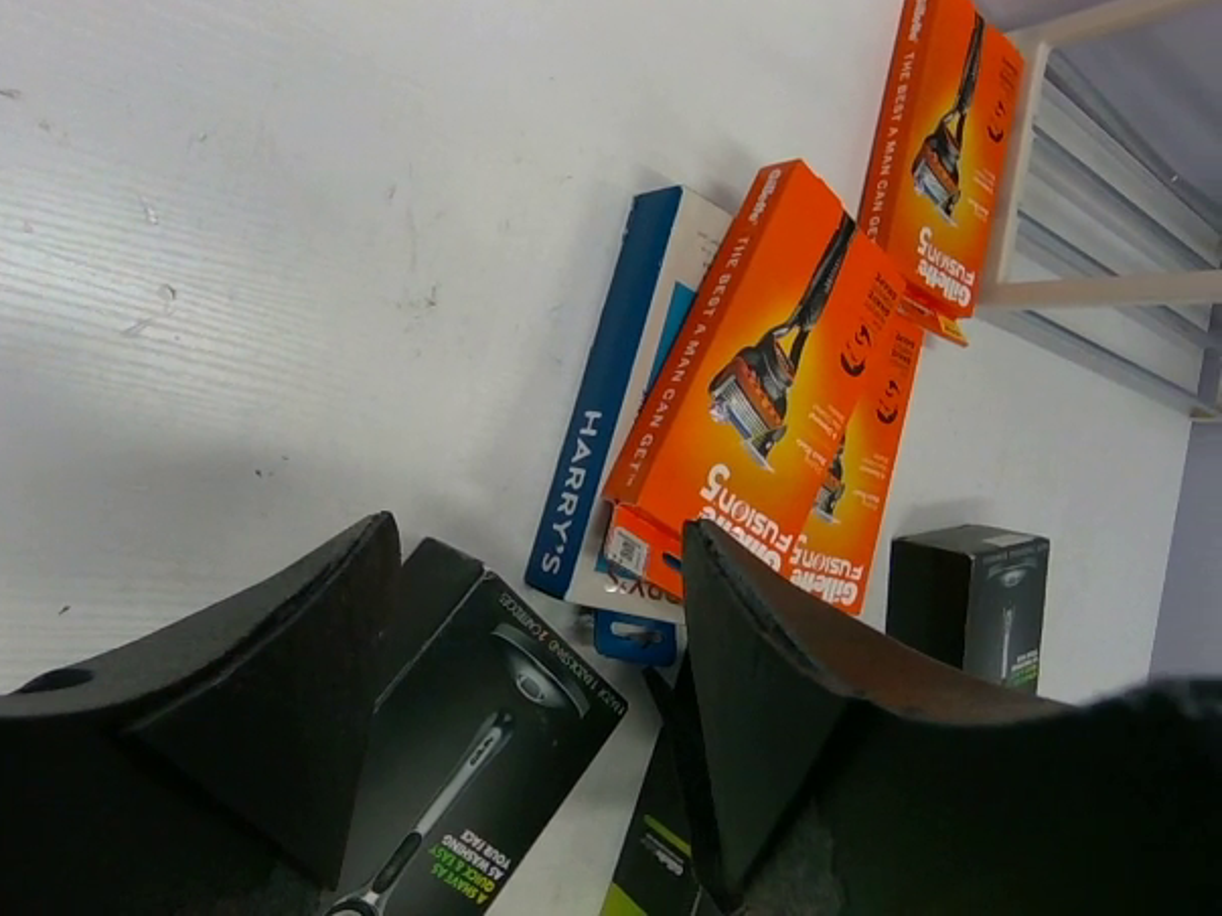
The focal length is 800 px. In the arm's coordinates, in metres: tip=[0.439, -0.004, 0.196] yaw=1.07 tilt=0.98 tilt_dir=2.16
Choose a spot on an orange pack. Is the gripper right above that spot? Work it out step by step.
Orange pack: at (732, 440)
Where the gripper would land: (291, 459)
Error right in the image ≈ 0.172 m
Error up in the image ≈ 0.005 m
Image right, in the arm's axes = (cos(yaw), sin(yaw)) = (cos(1.07), sin(1.07)) = (0.480, 0.877)
Image up, in the arm's axes = (-sin(yaw), cos(yaw)) = (-0.877, 0.480)
Move = error right × image right + error up × image up = 0.172 × (0.480, 0.877) + 0.005 × (-0.877, 0.480) = (0.078, 0.153) m
Goal = tip + move = (0.439, -0.004) + (0.078, 0.153) = (0.517, 0.149) m
Distance to move = √(0.078² + 0.153²) = 0.172 m
Lined up (within 0.02 m)? 0.172 ≥ 0.02, so no
